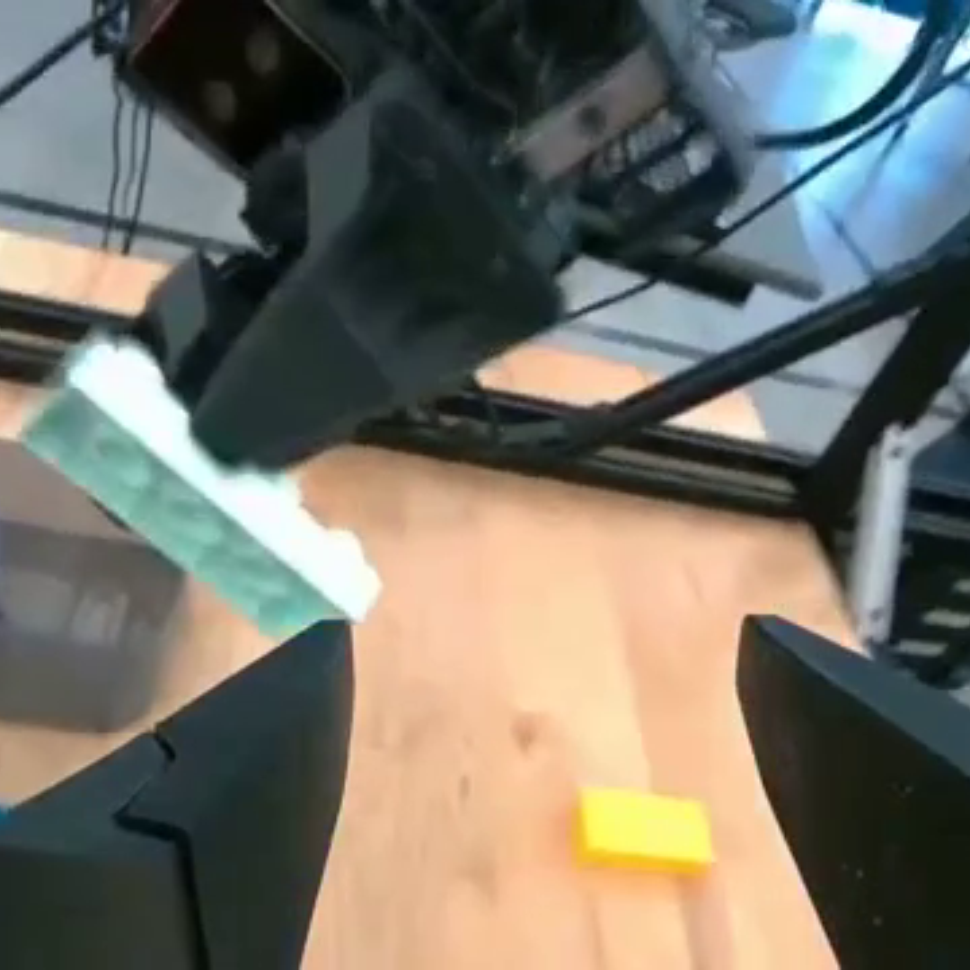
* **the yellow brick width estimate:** 35 millimeters
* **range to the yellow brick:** 429 millimeters
